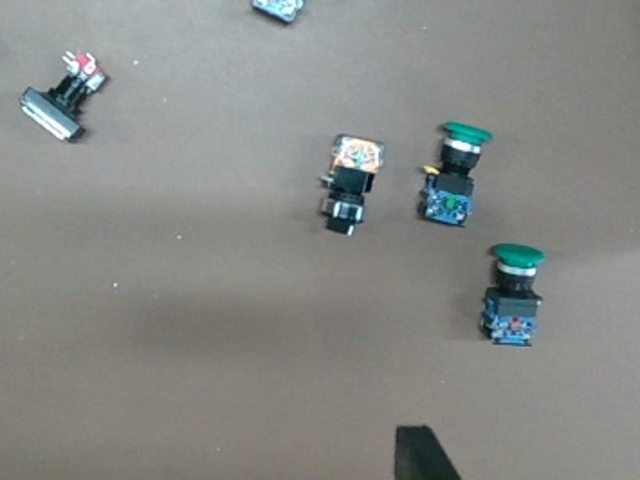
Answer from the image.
- Is pixel (182, 325) less than 45 centimeters out from the lens? Format: JSON
- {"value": false}
- Does pixel (576, 433) appear deeper in the image than pixel (458, 58)? Format: JSON
- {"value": true}
- How far is pixel (182, 325) to pixel (576, 433)? Answer in cm. Format: JSON
- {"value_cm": 35.5}
- Looking at this photo, what's the depth of pixel (262, 322)? Answer in cm. Format: JSON
- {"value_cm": 59.2}
- Between pixel (132, 174) and pixel (62, 287), how far is it? Answer in cm. Format: JSON
- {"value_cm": 11.4}
- Range to pixel (204, 71)? Answer in cm. Format: JSON
- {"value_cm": 54.1}
